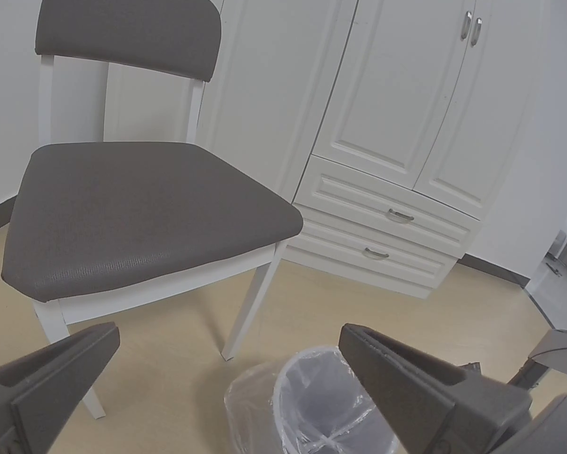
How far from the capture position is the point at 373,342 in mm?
80

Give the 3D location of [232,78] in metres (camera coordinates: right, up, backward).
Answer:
(-0.144, 0.470, -0.683)

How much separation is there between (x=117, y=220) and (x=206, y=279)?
0.449ft

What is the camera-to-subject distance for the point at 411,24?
1.941 feet

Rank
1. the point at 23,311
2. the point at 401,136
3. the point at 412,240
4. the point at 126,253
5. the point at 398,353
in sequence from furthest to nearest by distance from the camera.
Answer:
the point at 412,240 > the point at 401,136 > the point at 23,311 > the point at 126,253 > the point at 398,353

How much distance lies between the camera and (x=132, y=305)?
234mm

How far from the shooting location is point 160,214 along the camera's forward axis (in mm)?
255

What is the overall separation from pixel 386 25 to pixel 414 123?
0.321 m

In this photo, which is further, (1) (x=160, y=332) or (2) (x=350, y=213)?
(2) (x=350, y=213)

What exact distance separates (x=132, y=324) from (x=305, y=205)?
2.216 feet

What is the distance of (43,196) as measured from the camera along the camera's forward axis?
19.3 cm

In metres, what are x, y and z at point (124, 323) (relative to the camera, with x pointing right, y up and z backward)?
(-0.395, -0.260, -0.523)

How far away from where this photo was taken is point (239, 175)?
1.448 feet

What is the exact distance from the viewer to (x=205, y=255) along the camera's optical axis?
245mm

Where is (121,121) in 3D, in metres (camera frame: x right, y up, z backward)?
(-0.590, 0.392, -0.727)

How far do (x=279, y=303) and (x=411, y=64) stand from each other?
0.882m

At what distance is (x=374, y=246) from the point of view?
983mm

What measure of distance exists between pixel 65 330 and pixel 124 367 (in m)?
0.356

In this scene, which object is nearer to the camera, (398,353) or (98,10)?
(398,353)

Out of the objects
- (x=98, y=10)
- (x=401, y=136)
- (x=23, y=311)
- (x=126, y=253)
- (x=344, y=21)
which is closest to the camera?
(x=126, y=253)

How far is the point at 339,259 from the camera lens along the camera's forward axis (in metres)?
1.024

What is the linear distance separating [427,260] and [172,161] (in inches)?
41.55

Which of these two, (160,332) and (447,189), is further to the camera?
(447,189)
